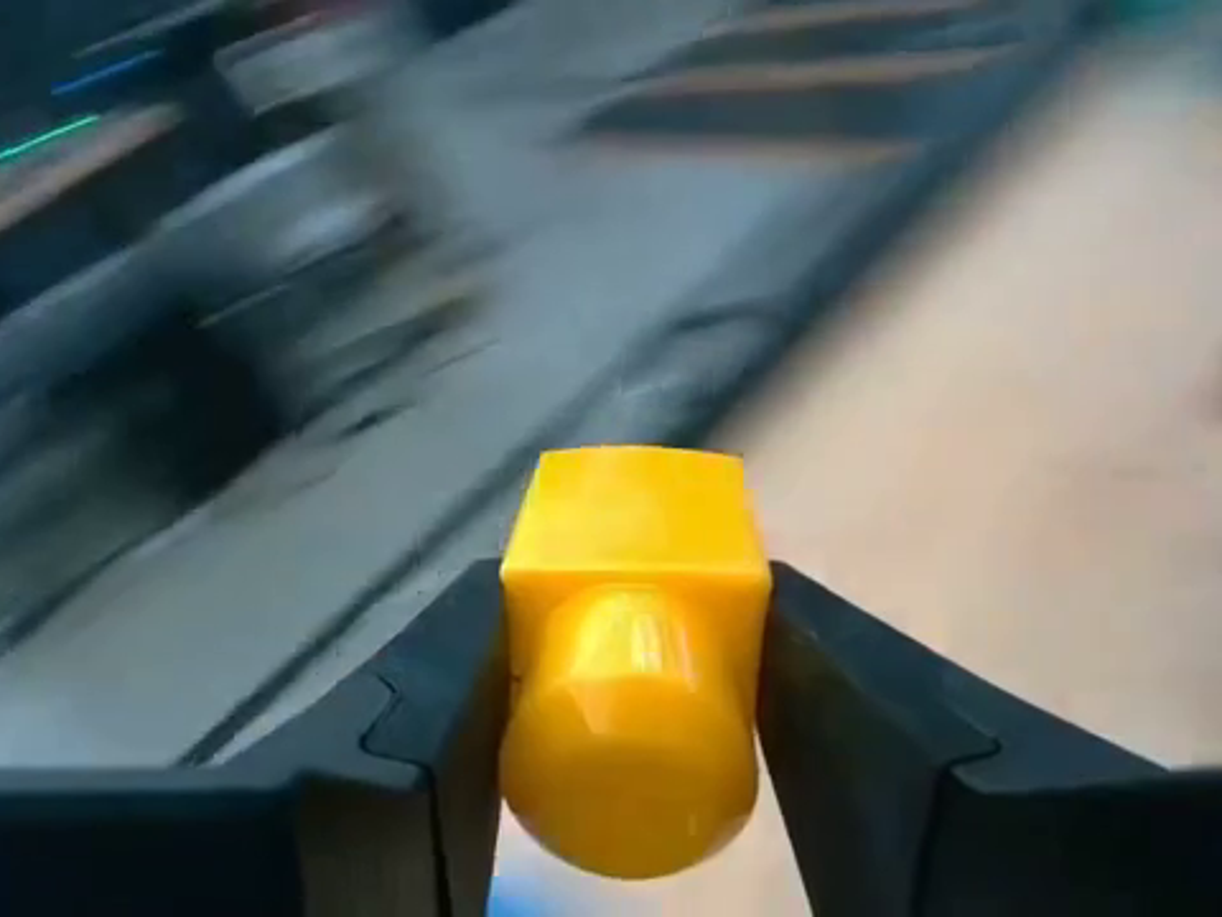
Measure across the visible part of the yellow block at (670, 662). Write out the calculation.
Real span: about 2.6 cm
Edges: (512, 662), (757, 662)
Span in pixels = 757 - 512 = 245 px
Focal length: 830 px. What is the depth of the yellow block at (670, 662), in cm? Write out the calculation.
Depth = focal length * real span / span in pixels = 830 * 2.6 / 245 = 8.8 cm
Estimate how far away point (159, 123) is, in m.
2.282
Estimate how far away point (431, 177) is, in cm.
256.4
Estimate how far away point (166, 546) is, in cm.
208.8
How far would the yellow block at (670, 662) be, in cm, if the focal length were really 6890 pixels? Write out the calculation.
Depth = focal length * real span / span in pixels = 6890 * 2.6 / 245 = 73.1 cm
